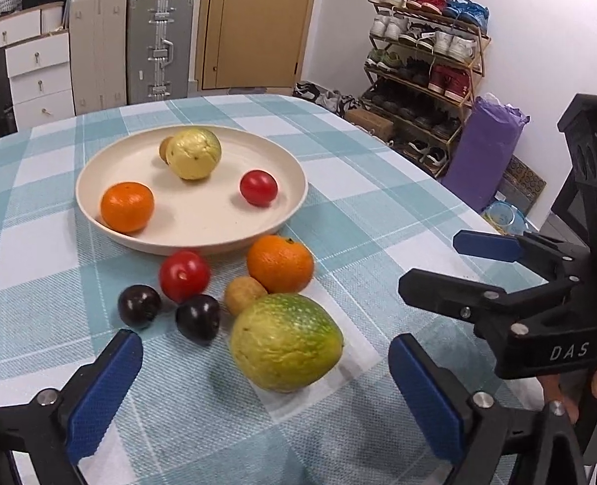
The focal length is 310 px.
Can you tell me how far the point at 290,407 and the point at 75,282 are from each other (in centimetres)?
16.7

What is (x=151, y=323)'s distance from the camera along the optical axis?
17.0cm

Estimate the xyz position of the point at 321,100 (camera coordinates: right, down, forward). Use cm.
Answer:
(20.0, -111.1, 221.7)

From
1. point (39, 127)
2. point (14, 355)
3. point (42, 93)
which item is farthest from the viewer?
point (42, 93)

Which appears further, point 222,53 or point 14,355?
point 222,53

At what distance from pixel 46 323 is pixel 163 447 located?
111mm

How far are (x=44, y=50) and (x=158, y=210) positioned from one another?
1764 mm

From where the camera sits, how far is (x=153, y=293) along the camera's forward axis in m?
0.17

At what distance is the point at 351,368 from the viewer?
0.590 ft

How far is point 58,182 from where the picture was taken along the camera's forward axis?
24.6cm

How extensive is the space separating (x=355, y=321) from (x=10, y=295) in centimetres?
25.5

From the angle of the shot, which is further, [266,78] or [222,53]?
[266,78]

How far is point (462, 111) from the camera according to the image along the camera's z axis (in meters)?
1.53

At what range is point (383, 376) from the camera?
18.0 cm

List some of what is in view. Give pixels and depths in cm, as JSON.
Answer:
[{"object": "green fruit", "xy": [286, 343], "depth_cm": 12.9}]

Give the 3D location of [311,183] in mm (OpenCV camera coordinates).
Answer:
(15, -67, 341)

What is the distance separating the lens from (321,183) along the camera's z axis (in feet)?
1.14

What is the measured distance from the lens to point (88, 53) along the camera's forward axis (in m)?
1.17
